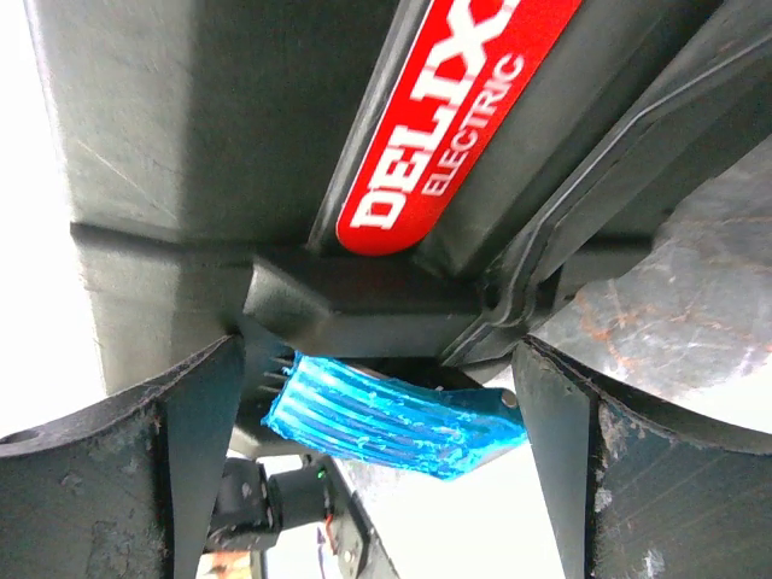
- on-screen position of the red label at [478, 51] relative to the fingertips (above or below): above
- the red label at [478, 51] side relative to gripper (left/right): right
